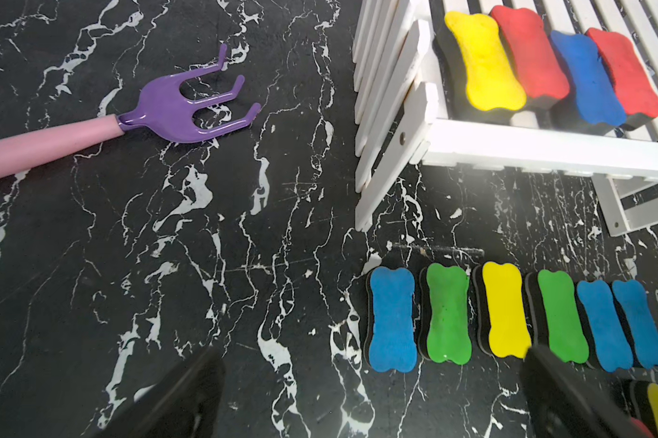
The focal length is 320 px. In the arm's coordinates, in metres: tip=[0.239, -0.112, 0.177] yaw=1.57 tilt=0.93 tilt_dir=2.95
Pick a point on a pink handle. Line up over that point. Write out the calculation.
Pink handle: pixel (77, 137)
Spot straight below the gripper: (321, 351)
Error right in the picture ≈ -0.202 m
Error up in the picture ≈ 0.145 m
Picture right, in the arm's axes = (cos(yaw), sin(yaw)) = (cos(1.57), sin(1.57)) = (0.001, 1.000)
Picture up, in the arm's axes = (-sin(yaw), cos(yaw)) = (-1.000, 0.001)
Move = error right × picture right + error up × picture up = -0.202 × (0.001, 1.000) + 0.145 × (-1.000, 0.001) = (-0.145, -0.202) m
New position = tip + move = (0.239, -0.112) + (-0.145, -0.202) = (0.094, -0.314) m
Distance to move = √((-0.145)² + (-0.202)²) = 0.249 m
Already lined up (within 0.02 m)? 0.249 ≥ 0.02, so no
